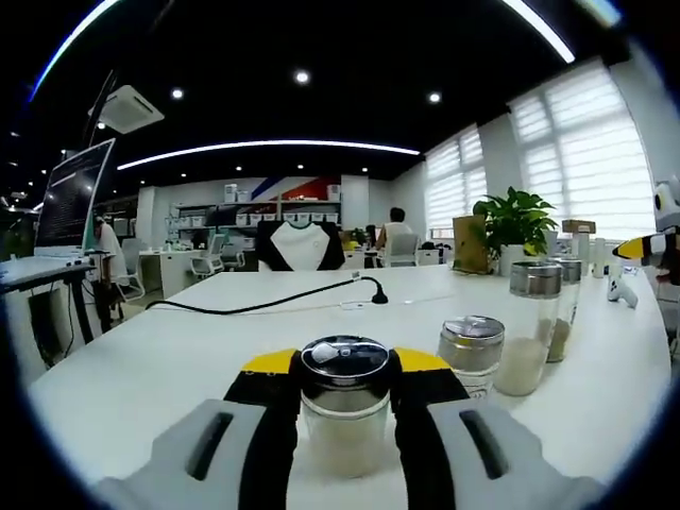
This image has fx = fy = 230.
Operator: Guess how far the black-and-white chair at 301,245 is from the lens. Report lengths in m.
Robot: 1.141 m
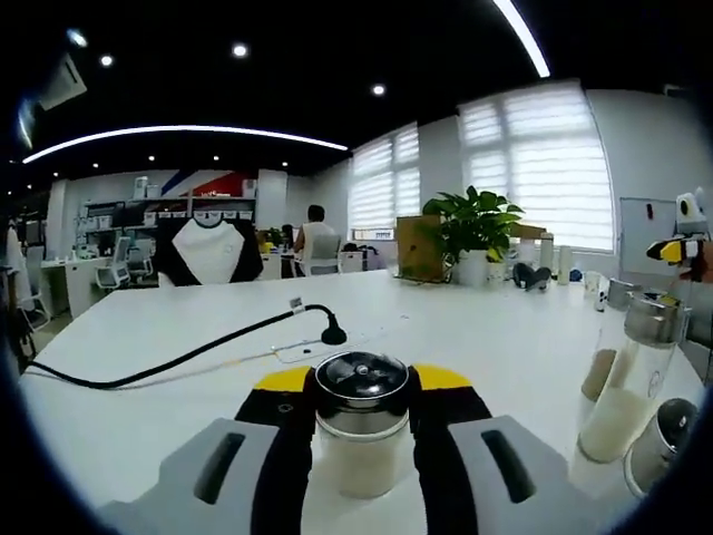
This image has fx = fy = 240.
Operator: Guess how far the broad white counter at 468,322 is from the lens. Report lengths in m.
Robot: 0.407 m
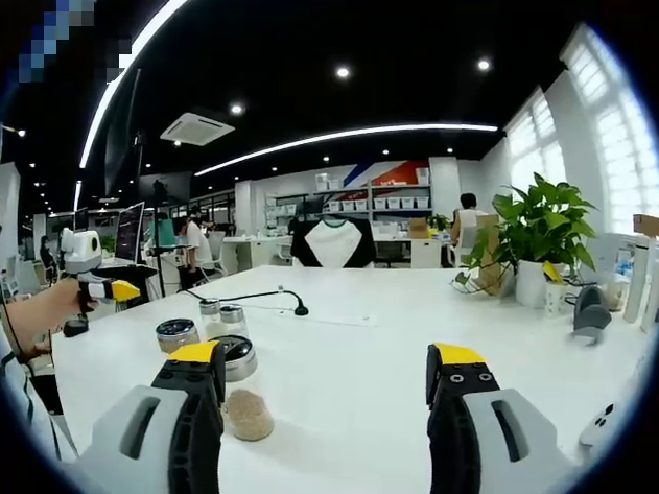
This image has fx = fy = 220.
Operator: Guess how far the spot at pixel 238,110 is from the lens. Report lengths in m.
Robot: 2.444 m
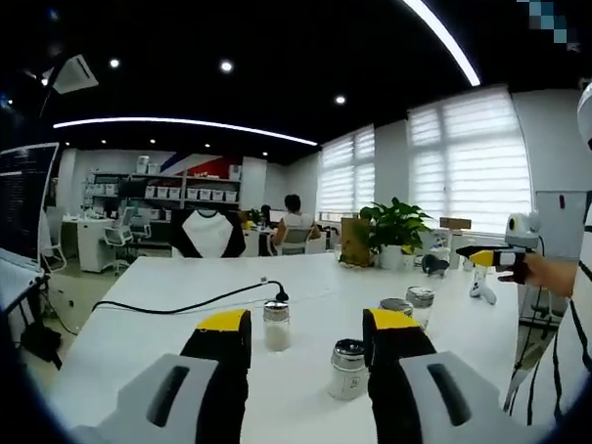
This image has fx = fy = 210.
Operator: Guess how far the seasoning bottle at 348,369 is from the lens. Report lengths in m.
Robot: 0.192 m
